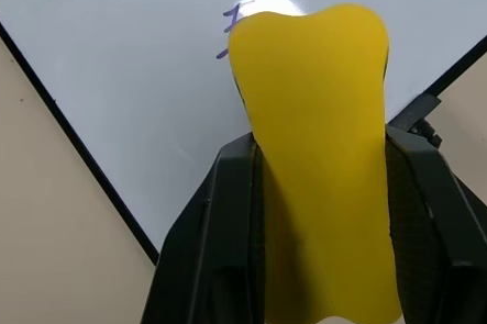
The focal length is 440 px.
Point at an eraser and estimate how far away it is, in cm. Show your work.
Pixel: (318, 163)
Edges: (306, 14), (325, 317)
Size in pixels = sqrt((325 - 306)^2 + (317 - 14)^2) = 304 px
Physical size: about 6.3 cm
Distance = focal length * physical size / size in pixels = 440 * 6.3 / 304 = 9.1 cm
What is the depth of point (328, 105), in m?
0.089
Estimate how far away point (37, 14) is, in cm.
22.8
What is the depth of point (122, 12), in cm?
22.0
